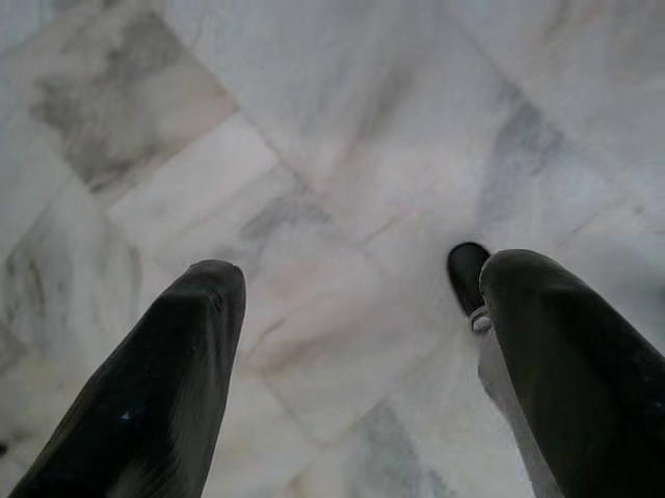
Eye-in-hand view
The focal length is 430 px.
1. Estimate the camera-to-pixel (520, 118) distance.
23.4 inches.
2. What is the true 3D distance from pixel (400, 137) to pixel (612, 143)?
11.4 inches.
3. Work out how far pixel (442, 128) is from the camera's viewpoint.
24.1 inches.
